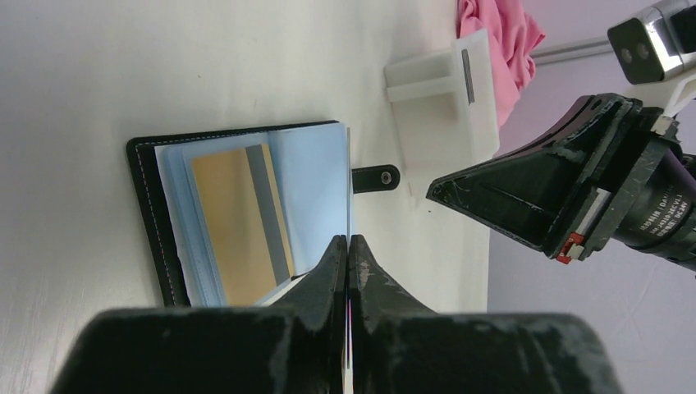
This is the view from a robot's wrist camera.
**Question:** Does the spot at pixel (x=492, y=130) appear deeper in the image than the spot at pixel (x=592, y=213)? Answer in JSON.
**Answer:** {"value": true}

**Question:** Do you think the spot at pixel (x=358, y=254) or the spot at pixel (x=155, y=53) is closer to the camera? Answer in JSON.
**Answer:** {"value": "spot at pixel (x=358, y=254)"}

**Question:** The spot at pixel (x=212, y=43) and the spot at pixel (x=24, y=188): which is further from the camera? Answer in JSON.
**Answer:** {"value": "spot at pixel (x=212, y=43)"}

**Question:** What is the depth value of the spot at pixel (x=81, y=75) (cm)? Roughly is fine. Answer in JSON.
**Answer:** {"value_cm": 14}

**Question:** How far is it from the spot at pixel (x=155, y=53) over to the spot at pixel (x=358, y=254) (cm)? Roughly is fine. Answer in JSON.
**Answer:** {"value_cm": 14}

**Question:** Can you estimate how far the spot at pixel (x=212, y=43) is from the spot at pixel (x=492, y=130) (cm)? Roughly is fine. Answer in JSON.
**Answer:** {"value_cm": 33}

